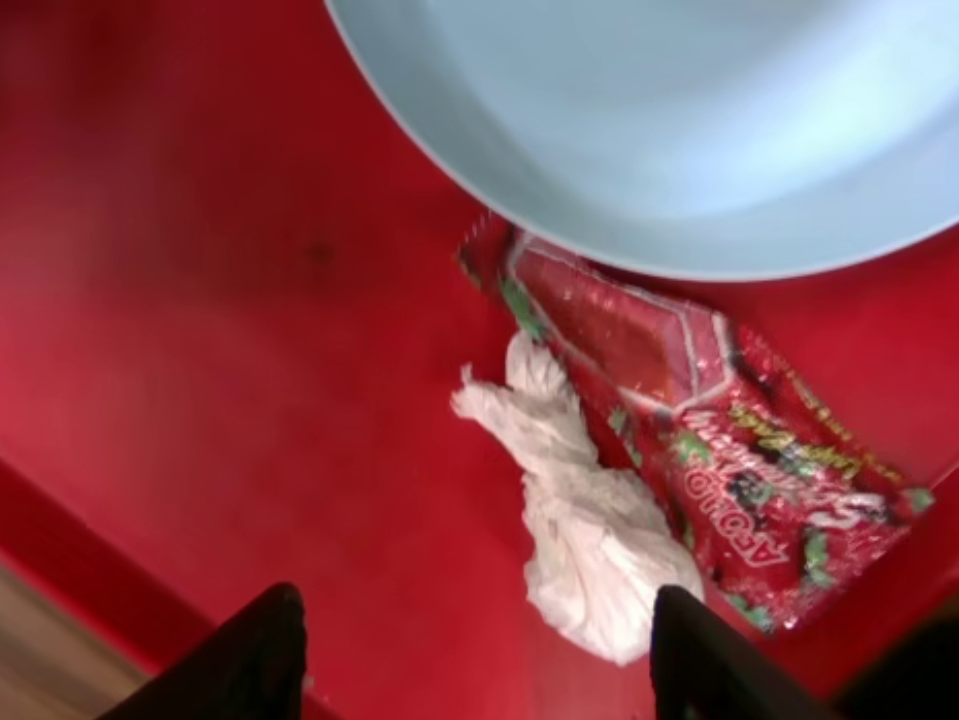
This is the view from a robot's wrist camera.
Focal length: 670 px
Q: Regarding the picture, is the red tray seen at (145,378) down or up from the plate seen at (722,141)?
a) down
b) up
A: a
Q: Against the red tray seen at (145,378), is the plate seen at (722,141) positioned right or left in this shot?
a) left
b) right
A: b
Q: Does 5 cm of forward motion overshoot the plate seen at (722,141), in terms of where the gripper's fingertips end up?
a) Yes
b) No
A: b
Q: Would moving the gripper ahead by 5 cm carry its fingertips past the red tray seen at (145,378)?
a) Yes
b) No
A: b
